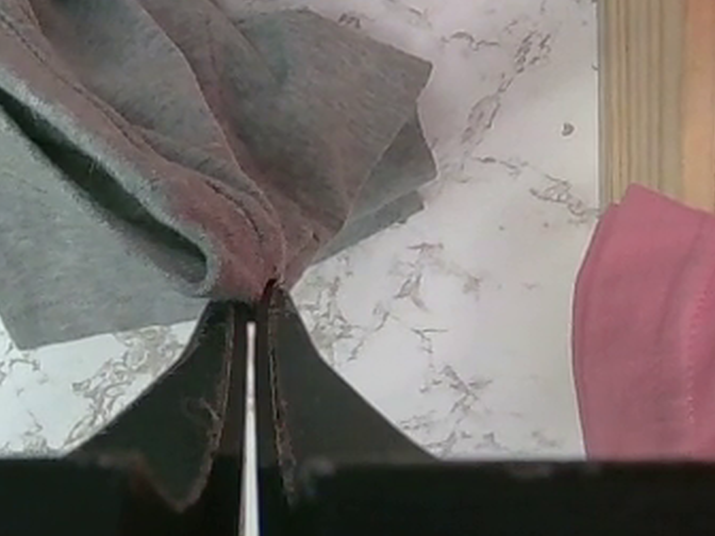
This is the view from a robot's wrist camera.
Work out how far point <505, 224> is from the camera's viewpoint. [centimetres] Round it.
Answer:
Estimated at 36 cm.
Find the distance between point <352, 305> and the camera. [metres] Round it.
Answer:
The camera is 0.35 m from point <352, 305>.
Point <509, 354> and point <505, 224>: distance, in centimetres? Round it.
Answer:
About 6 cm.
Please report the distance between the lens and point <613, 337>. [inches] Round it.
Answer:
Its depth is about 7 in.
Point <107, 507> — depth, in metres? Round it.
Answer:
Close to 0.03 m.
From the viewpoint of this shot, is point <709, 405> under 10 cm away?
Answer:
no
